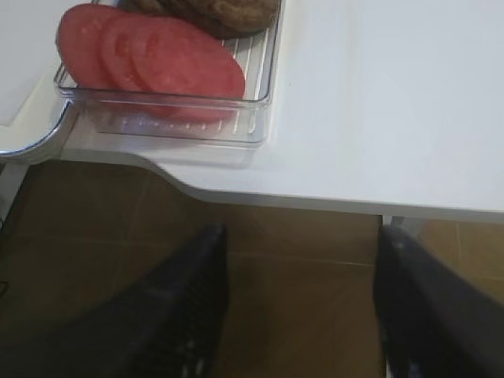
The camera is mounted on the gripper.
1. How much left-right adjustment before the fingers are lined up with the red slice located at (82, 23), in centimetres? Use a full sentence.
The left/right gap between the gripper fingers and the red slice located at (82, 23) measures 14.0 centimetres left.
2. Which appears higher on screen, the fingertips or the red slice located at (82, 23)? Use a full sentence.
In the image, the red slice located at (82, 23) appears higher than the fingertips.
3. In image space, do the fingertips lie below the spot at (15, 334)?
No.
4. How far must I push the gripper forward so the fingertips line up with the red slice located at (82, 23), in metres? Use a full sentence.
Along where the gripper points, the separation between its tips and the red slice located at (82, 23) is 0.205 metres.
